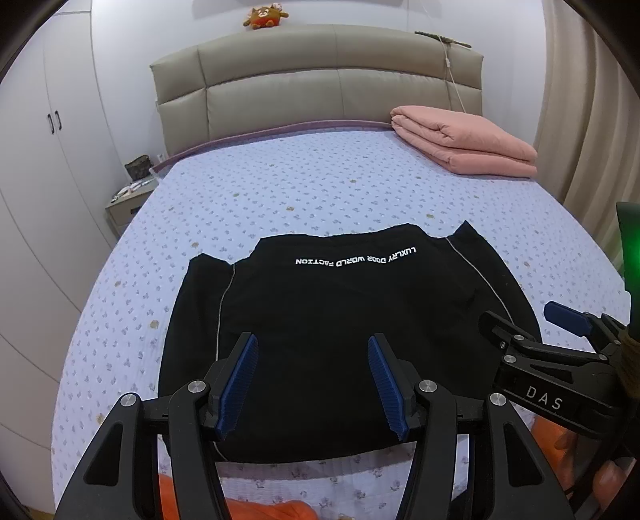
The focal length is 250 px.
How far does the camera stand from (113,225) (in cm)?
112.9

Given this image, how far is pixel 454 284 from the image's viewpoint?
0.307m

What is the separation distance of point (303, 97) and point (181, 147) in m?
0.652

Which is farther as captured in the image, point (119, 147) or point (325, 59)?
point (119, 147)

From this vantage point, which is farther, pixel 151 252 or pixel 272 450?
pixel 151 252

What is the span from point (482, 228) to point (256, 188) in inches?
26.14

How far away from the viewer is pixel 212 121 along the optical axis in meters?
0.964

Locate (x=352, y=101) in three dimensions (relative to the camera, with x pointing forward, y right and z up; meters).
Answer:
(0.988, 0.185, 0.833)

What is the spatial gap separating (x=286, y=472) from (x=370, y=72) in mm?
1459

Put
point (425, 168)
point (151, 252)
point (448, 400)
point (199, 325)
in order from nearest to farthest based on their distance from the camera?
point (448, 400), point (199, 325), point (151, 252), point (425, 168)

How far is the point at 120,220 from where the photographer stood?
1114mm

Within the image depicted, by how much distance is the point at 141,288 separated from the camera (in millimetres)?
460

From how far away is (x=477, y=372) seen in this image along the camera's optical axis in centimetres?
23.2

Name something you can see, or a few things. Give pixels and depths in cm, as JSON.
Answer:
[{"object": "black garment", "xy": [340, 320], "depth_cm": 27.5}, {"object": "bed", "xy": [321, 189], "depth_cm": 68.6}, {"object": "folded pink quilt", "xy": [460, 140], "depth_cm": 68.2}, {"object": "nightstand", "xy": [129, 199], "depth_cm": 104.7}, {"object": "beige headboard", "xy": [321, 81], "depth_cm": 92.0}]

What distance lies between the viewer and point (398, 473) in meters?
0.223

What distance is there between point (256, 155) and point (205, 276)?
76.0cm

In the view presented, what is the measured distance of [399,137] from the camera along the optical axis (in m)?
1.031

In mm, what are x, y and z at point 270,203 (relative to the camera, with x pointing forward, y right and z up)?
(649, -122, 188)
